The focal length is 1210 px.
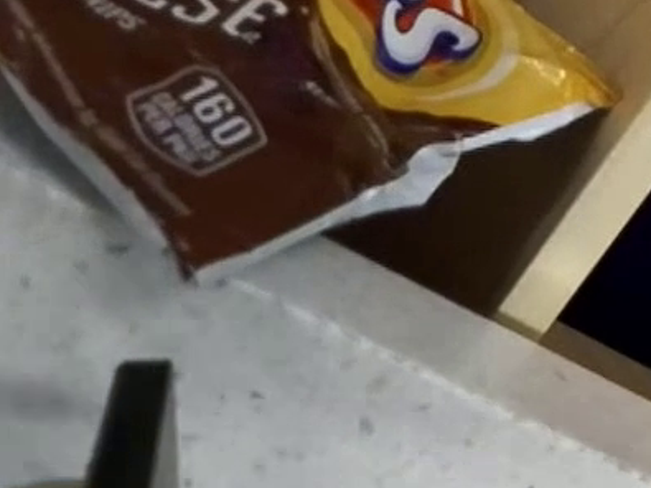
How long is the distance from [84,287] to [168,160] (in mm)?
22

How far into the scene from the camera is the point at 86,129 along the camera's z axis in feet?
0.551

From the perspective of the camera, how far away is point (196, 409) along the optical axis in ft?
0.602

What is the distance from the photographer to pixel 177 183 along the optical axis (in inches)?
6.63

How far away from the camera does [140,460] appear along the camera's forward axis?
13.0 centimetres

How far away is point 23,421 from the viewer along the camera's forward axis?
0.590 ft

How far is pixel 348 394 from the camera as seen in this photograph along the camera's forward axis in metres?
0.186

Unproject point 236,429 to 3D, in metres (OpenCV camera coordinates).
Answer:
(-0.014, 0.029, 0.186)

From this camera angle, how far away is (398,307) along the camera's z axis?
0.193 meters

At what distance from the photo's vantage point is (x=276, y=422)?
0.611 feet

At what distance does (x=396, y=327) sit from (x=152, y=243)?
0.042 m

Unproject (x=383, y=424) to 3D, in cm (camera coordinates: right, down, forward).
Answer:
(0.9, 2.8, 18.9)

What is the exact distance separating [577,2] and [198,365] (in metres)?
0.155

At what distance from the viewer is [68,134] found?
6.51 inches

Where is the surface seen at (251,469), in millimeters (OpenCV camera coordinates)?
(-12, 35, 189)
